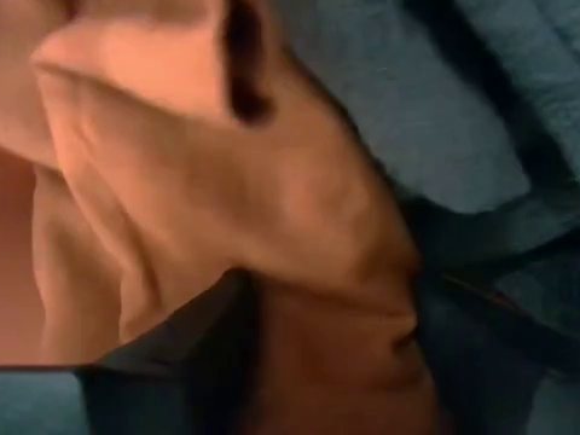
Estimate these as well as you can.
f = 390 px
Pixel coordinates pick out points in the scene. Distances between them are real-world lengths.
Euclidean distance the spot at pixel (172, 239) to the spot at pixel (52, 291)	1.7in.
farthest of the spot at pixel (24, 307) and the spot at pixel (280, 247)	The spot at pixel (24, 307).
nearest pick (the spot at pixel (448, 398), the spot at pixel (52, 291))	The spot at pixel (448, 398).
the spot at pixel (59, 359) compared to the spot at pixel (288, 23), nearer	The spot at pixel (288, 23).
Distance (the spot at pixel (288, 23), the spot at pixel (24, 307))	4.9in.
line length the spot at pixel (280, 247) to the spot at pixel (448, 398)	2.0in.
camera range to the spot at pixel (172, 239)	4.0in.
